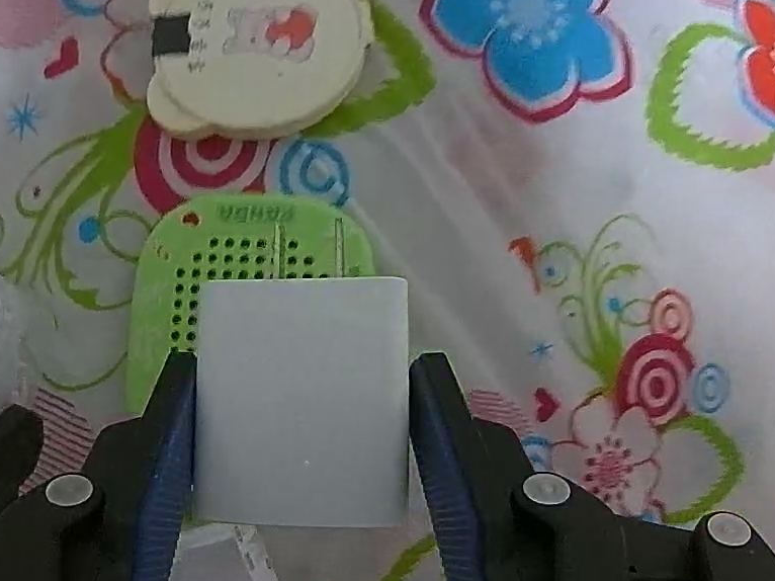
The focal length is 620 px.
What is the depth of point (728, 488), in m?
0.15
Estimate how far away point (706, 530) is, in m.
0.06
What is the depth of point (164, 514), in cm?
8.2
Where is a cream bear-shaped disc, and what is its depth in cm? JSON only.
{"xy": [279, 30], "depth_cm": 20.3}
